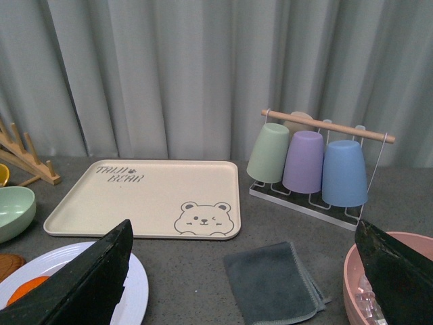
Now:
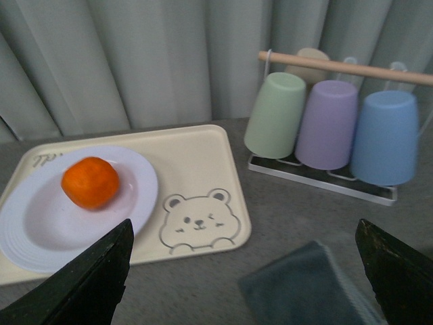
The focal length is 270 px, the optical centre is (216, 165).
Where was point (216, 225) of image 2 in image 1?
[216, 224]
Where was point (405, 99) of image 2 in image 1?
[353, 144]
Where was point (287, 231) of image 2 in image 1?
[268, 236]
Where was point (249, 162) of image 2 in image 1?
[250, 188]
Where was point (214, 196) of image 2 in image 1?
[219, 206]
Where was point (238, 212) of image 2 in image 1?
[234, 218]
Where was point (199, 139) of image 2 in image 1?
[217, 170]
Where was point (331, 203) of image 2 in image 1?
[308, 223]
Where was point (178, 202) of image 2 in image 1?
[192, 206]
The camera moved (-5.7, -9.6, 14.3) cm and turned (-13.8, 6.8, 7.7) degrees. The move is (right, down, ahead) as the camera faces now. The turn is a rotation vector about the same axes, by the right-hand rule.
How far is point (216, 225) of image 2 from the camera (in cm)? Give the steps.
Same point in image 1: (216, 224)
Lens distortion: small
With the camera's turn undone = (216, 224) rotated by (13.8, -6.8, -7.7) degrees = (188, 160)
Parallax in y = 160 - 225 = -65 px
Pixels from centre = 160 - 165 = -5 px
Depth = (focal length × move down - pixels from centre × move ahead) / parallax = (270 × (-9.6) - (-5) × 14.3) / (-65) = (-2592 - (-71.5)) / (-65) = -2520.5 / (-65) = 38.8 cm
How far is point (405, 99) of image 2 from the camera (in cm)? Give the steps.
Same point in image 1: (353, 144)
Lens distortion: small
With the camera's turn undone = (353, 144) rotated by (13.8, -6.8, -7.7) degrees = (313, 62)
Parallax in x = 313 - 405 = -92 px
Pixels from centre = 313 - 216 = 97 px
Depth = (focal length × move right - pixels from centre × move ahead) / parallax = (270 × (-5.7) - 97 × 14.3) / (-92) = (-1539 - 1387.1) / (-92) = -2926.1 / (-92) = 31.8 cm
